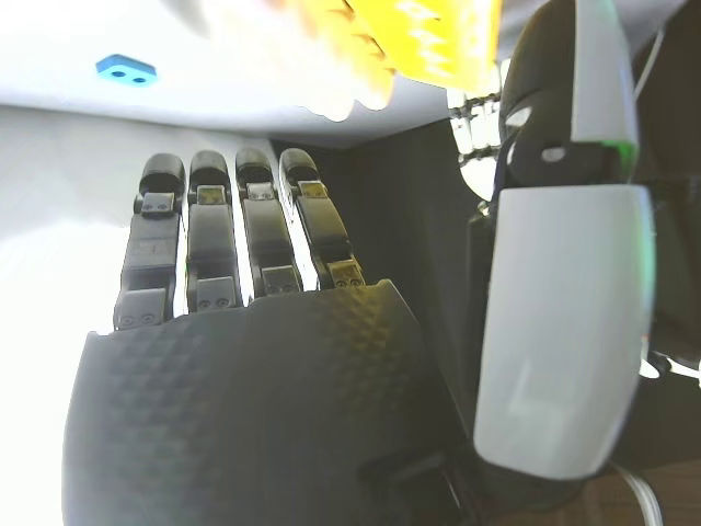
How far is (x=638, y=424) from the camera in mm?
907

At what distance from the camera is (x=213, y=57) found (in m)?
0.373

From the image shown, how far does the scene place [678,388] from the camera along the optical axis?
88.1 centimetres

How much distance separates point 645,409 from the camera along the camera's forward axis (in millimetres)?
900
